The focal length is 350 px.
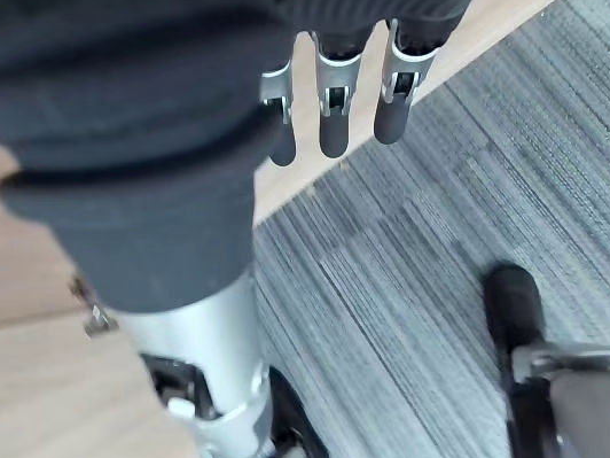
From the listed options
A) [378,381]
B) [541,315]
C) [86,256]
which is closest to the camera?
[86,256]

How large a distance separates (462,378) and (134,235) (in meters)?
0.561

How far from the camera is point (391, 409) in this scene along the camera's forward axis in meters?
0.548

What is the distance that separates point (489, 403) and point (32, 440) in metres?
0.589

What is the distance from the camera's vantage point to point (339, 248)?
58.3cm

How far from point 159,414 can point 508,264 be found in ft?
1.904

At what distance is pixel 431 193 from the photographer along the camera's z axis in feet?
1.785

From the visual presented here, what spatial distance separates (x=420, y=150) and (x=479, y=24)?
17.3 cm

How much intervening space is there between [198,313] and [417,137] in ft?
1.710

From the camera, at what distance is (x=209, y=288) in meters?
0.101

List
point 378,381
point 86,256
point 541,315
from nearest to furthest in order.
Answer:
point 86,256
point 541,315
point 378,381

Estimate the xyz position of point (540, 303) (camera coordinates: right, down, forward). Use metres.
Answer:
(0.321, 0.102, 0.493)

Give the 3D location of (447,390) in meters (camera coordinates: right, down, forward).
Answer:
(0.211, 0.241, 0.524)

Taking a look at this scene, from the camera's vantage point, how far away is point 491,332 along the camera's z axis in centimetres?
50.7

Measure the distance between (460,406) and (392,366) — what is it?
0.346 feet

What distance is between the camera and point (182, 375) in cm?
12.2

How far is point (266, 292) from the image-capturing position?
2.040 ft

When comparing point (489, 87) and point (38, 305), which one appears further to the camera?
point (489, 87)

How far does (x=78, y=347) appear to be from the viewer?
0.464 meters

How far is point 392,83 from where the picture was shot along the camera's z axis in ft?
0.393

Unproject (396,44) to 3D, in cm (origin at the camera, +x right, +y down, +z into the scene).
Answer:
(2.5, -5.1, 9.8)

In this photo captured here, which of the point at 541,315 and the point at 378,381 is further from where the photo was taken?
the point at 378,381
